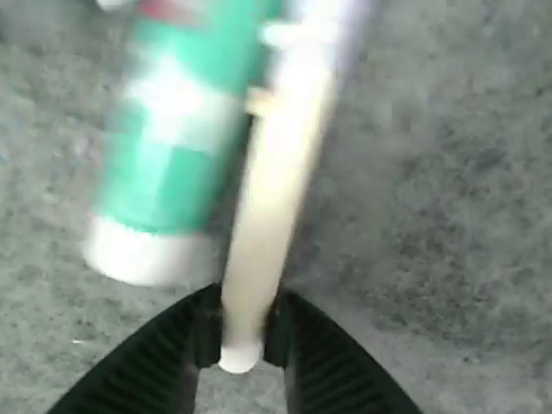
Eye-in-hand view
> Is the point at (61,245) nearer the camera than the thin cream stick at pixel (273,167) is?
no
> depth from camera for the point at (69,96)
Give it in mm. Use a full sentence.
From where the picture was taken, the point at (69,96) is about 112 millimetres away.
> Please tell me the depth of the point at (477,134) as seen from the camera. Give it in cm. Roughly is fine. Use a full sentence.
The distance between the lens and the point at (477,134) is 11 centimetres.
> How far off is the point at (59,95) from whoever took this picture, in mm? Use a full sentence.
The point at (59,95) lies at roughly 112 millimetres from the camera.
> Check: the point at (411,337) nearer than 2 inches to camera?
no
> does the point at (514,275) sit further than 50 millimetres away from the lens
yes
